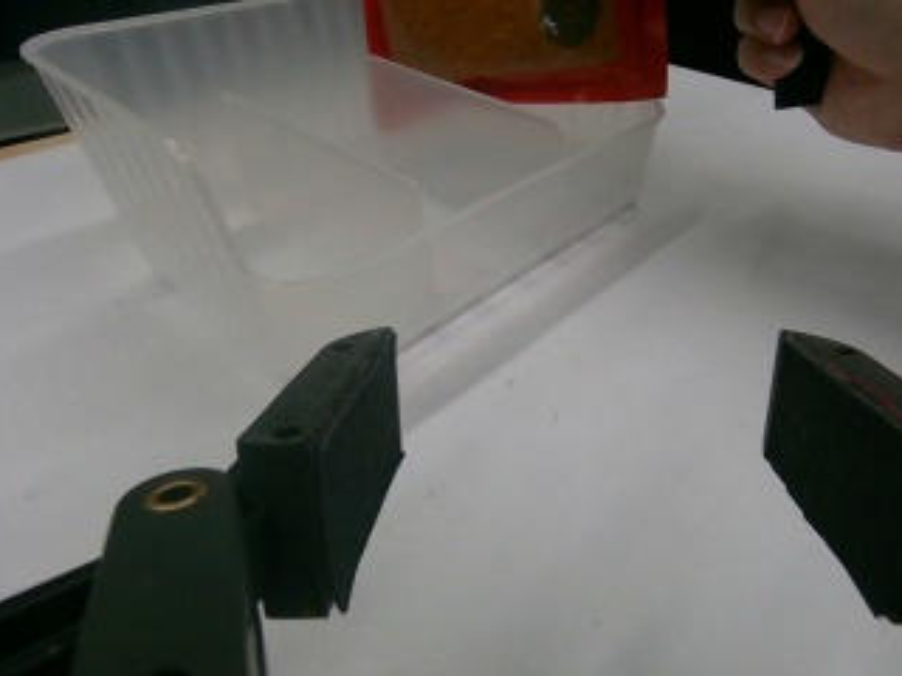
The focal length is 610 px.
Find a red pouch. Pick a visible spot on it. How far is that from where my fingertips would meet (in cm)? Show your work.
Where the fingertips would meet: at (576, 379), depth ≈ 11.4 cm
Red pouch: at (525, 49), depth ≈ 29.7 cm
Ahead = object depth - fingertip depth = 29.7 - 11.4 = 18.3 cm
Right of the fingertips ≈ -0.9 cm
Down from the fingertips ≈ -14.8 cm
Distance = √(ahead² + right² + down²) = √(18.3² + (-0.9)² + (-14.8)²) = 23.6 cm
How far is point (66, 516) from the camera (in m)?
0.18
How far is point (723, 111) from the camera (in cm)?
45.4
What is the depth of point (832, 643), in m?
0.16
